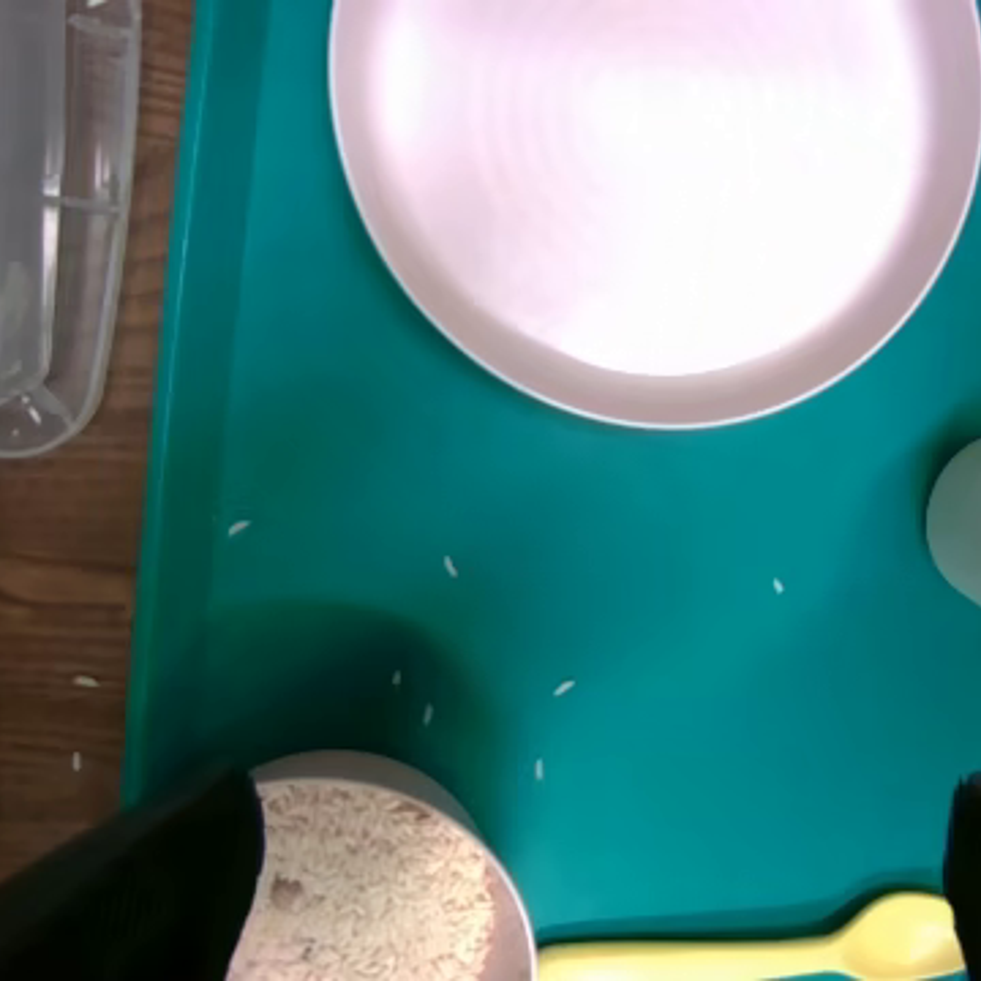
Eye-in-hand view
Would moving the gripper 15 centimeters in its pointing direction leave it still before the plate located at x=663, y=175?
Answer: Yep.
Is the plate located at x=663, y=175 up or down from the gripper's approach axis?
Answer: Up.
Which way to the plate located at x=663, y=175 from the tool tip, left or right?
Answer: Right.
